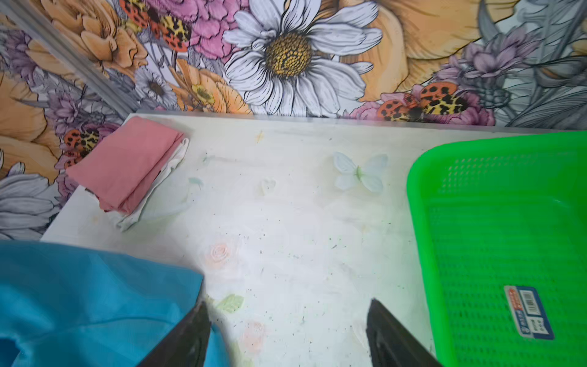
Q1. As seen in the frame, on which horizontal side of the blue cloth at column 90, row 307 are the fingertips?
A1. Right.

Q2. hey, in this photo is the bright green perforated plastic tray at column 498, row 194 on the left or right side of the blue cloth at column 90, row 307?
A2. Right.

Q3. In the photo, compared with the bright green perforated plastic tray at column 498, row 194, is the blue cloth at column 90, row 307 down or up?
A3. Down.

